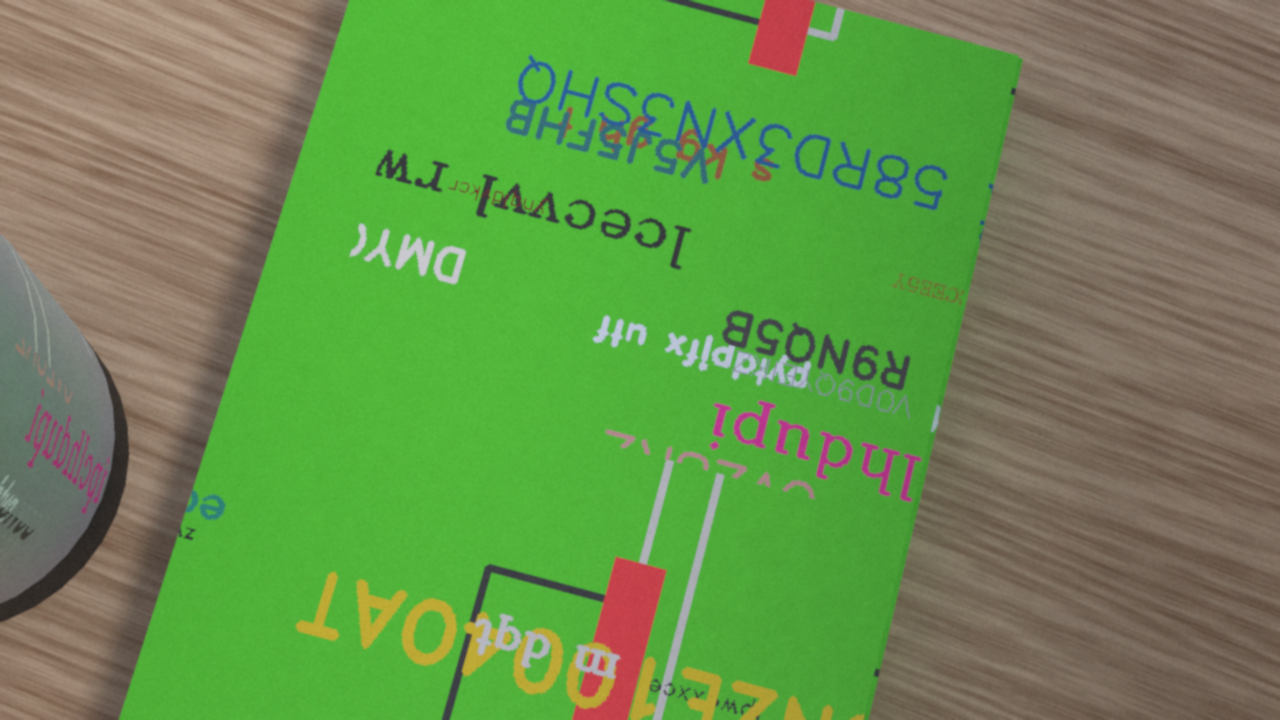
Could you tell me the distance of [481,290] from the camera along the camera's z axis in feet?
1.29

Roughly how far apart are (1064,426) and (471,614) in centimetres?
11.8

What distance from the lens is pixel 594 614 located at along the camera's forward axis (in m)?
0.38

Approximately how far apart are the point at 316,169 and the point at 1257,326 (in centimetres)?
18.0

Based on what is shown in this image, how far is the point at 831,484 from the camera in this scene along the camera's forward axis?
1.268ft

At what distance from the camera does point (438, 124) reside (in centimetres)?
39.9

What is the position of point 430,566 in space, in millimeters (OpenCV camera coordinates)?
(-36, 36, 380)

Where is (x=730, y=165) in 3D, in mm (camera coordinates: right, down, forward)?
(17, -36, 400)

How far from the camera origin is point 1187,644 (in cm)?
40.2

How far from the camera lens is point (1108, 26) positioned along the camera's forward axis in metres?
0.43

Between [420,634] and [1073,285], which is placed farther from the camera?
[1073,285]

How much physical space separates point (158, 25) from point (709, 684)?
6.55 inches

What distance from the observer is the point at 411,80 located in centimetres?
40.1

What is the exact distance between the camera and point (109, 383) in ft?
1.29

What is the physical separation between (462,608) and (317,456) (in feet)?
0.12

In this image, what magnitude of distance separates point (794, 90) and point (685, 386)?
0.06 m

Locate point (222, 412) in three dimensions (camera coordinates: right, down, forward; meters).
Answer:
(-0.074, 0.009, 0.385)

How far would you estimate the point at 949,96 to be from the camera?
0.41 m

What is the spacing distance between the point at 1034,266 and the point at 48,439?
18.7 cm
